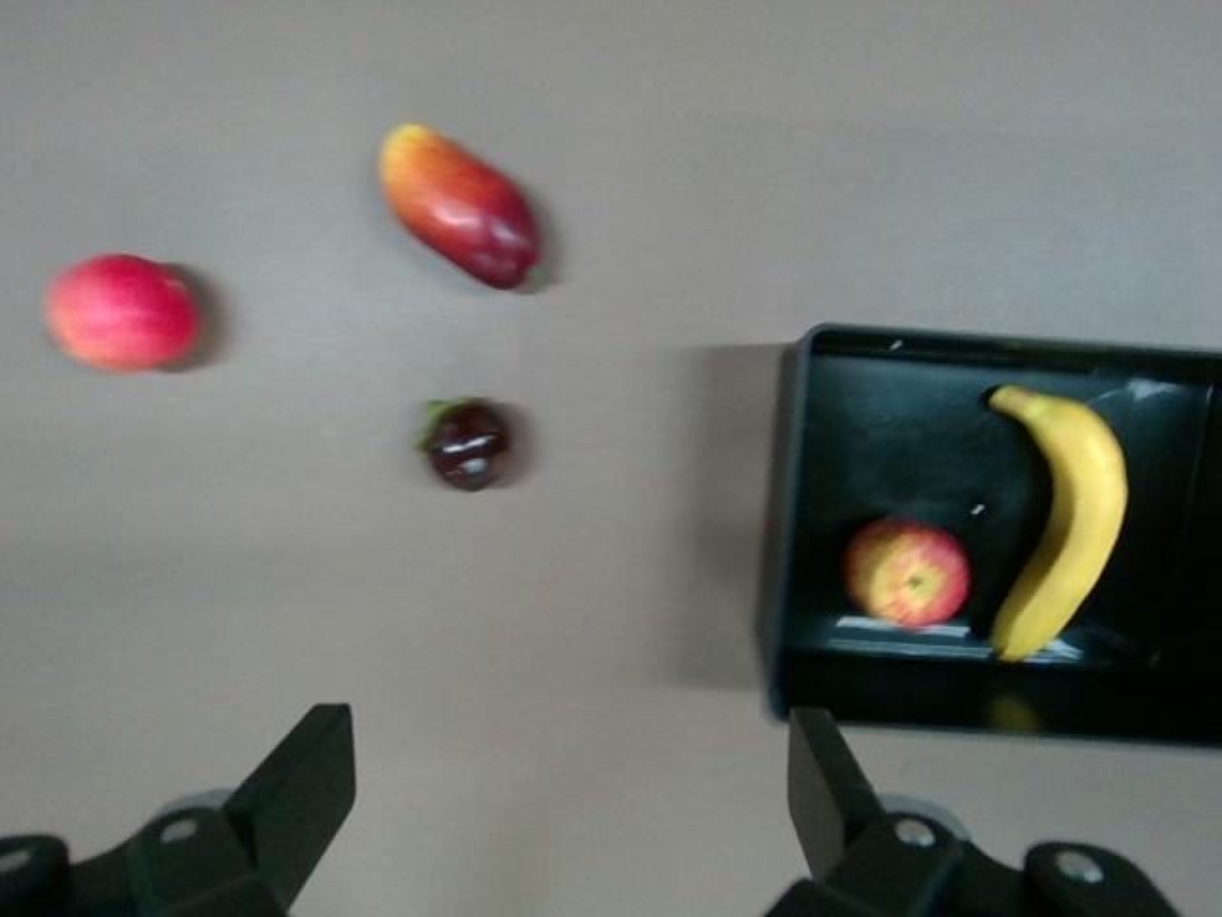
If a grasp were aimed at the exact centre of this view, on which side of the gripper would the apple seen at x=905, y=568 be, left or right? Answer in JSON. Answer: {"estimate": "right"}
Suppose the gripper picks items starting from the bottom of the frame and working up. Which of the apple or the all-red round fruit seen at x=121, y=314 does it pick first? Answer in JSON. Answer: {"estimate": "the apple"}
Trimming the image upward from its lower edge, which of the all-red round fruit seen at x=121, y=314 or the apple is the first to be trimmed off? Answer in JSON. Answer: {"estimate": "the apple"}
Suppose you trimmed away the left half of the picture. Would most of the tray seen at x=888, y=430 remain? Answer in JSON. Answer: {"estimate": "yes"}
Would moving the all-red round fruit seen at x=121, y=314 a bit to the right, as the camera sees it, bring it sideways closer to the apple? Answer in JSON. Answer: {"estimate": "yes"}
